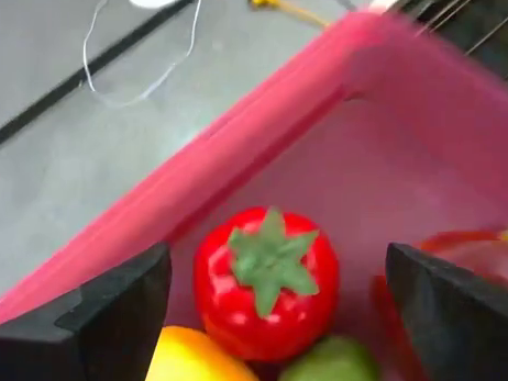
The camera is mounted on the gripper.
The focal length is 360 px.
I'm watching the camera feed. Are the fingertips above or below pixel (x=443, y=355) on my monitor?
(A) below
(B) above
B

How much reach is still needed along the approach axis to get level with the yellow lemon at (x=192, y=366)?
0.021 metres

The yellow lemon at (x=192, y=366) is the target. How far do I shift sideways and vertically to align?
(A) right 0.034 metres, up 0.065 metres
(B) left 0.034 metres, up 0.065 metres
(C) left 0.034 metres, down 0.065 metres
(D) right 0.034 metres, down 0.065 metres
C

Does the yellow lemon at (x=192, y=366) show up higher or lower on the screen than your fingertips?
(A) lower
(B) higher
A

